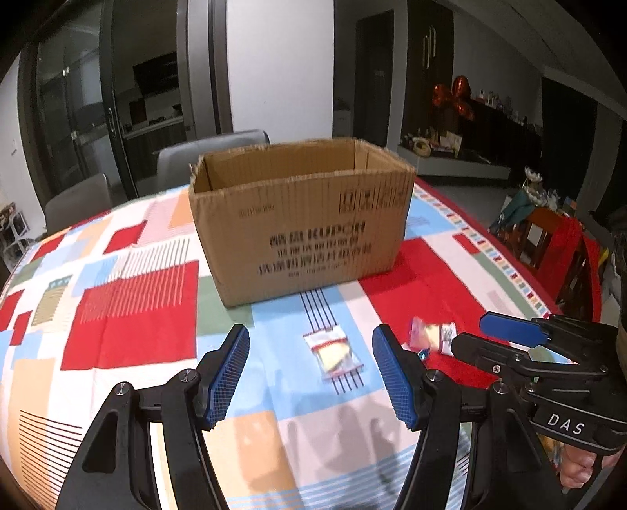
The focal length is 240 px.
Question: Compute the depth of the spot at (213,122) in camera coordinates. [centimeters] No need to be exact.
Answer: 116 cm

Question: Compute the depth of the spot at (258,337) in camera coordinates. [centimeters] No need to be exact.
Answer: 26 cm

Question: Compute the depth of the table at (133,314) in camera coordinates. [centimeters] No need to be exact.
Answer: 27 cm

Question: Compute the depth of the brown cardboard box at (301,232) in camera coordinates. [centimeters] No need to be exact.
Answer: 24 cm

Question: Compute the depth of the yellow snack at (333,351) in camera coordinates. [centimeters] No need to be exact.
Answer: 23 cm

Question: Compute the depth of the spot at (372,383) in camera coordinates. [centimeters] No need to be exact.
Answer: 21 cm

